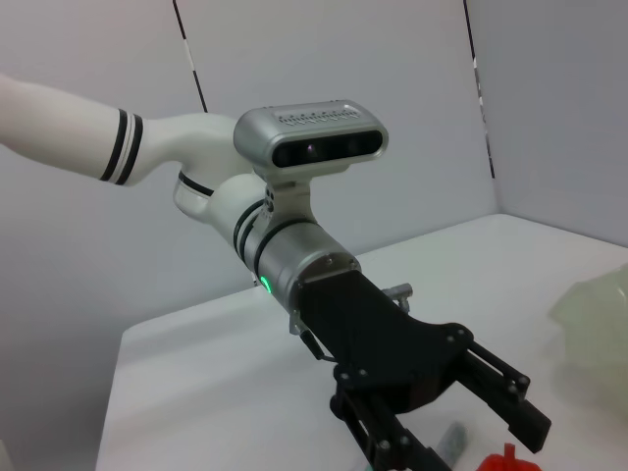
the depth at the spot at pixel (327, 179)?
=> ~88.6 centimeters.
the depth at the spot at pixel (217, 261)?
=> ~88.0 centimeters.
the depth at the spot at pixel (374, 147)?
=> ~37.8 centimeters.
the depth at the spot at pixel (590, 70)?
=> ~66.7 centimeters.
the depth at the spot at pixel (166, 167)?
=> ~83.3 centimeters.
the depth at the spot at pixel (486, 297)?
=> ~65.2 centimeters.
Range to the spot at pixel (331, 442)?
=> ~46.0 centimeters.
